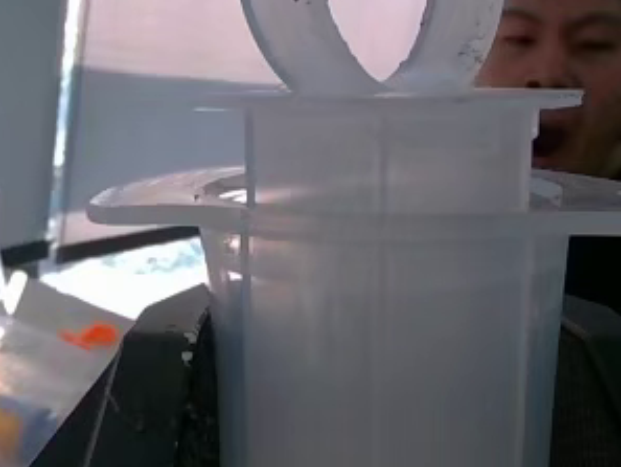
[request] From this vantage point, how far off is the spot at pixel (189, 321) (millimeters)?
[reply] Roughly 84 millimeters from the viewpoint.
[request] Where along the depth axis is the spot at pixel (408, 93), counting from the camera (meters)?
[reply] It's 0.079 meters away.
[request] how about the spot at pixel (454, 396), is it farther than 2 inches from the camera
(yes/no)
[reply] yes
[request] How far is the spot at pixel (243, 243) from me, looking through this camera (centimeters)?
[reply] About 8.1 centimeters from the camera.
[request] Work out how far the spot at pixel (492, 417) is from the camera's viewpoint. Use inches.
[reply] 3.2 inches.
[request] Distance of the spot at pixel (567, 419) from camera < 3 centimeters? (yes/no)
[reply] no
